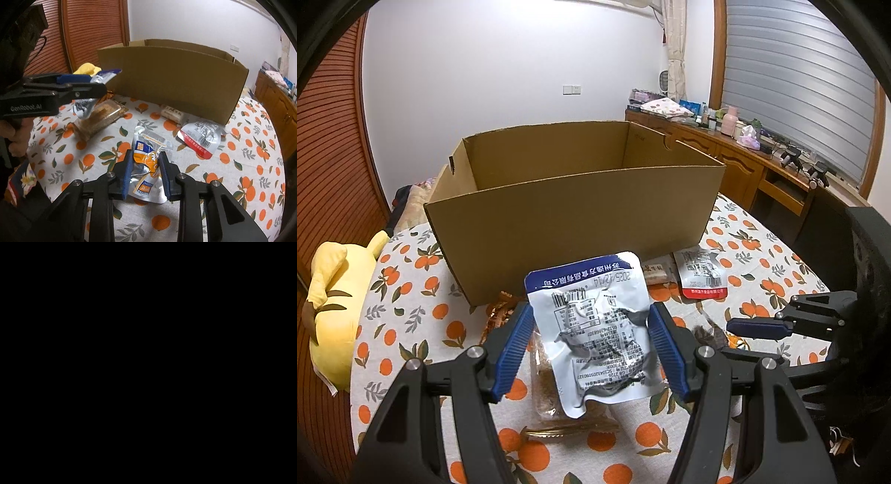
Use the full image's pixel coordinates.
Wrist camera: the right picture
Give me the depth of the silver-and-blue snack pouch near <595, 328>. about 11.0cm
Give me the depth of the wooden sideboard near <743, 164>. about 109.6cm
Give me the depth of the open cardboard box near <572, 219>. about 18.6cm
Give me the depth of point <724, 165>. about 21.9cm
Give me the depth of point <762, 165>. about 97.2cm
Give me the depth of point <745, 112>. about 127.4cm
